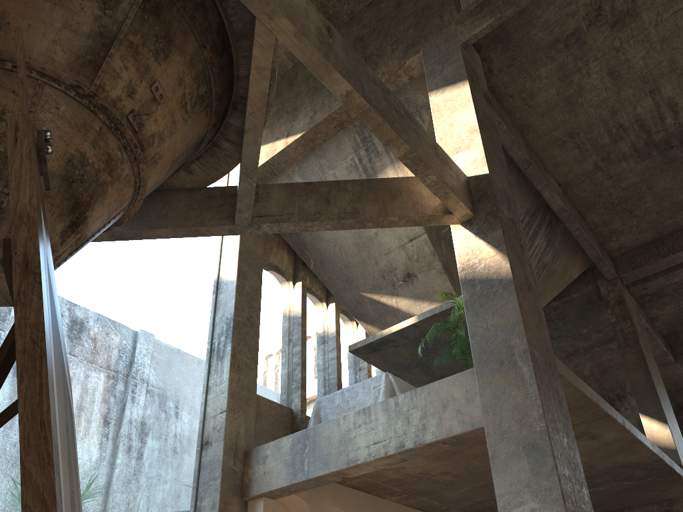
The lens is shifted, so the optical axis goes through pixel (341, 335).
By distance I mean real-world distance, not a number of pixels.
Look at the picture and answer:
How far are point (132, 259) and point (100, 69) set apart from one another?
73.9 feet

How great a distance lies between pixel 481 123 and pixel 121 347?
46499 mm

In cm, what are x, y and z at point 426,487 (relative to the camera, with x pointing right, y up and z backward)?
(142, -253, -977)

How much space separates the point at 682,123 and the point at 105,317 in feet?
153

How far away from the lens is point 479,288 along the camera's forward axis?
6426 mm

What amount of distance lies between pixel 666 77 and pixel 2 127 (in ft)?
32.1

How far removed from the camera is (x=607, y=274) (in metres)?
13.2

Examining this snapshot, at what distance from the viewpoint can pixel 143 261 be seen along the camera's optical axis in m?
26.1

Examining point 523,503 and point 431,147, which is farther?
point 431,147

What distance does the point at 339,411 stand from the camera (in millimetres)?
8560

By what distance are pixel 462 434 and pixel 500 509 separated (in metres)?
1.16

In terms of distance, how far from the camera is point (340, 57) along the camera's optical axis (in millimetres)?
5394

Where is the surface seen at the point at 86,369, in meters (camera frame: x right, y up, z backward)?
(-20.52, -2.72, -47.16)

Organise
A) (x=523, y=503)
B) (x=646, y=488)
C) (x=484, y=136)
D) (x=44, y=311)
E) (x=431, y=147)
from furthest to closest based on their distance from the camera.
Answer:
1. (x=646, y=488)
2. (x=484, y=136)
3. (x=431, y=147)
4. (x=523, y=503)
5. (x=44, y=311)

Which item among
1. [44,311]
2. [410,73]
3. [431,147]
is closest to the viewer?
[44,311]

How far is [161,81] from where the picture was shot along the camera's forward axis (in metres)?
4.96

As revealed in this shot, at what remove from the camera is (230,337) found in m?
9.30

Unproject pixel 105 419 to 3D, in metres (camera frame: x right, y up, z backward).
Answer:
(-18.83, -6.68, -46.69)

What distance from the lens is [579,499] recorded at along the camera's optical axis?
527cm

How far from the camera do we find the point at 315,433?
306 inches

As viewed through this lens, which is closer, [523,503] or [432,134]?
[523,503]

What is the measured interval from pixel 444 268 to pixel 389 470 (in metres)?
3.46

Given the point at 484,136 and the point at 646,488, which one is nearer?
the point at 484,136
